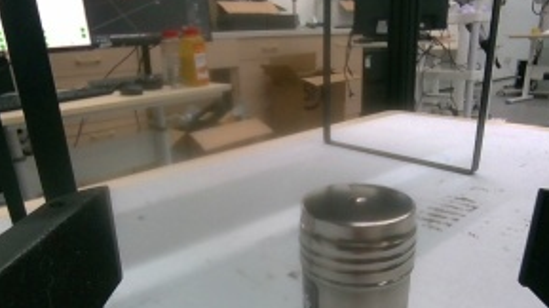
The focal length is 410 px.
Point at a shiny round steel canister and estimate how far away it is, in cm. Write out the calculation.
Pixel: (356, 221)
Opposite edges: (304, 297), (407, 297)
Span in pixels = 407 - 304 = 103 px
True span ≈ 3.7 cm
Distance = focal length * true span / span in pixels = 410 * 3.7 / 103 = 14.7 cm
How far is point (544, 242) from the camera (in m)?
0.08
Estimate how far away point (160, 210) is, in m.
0.36
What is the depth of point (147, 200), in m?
0.38
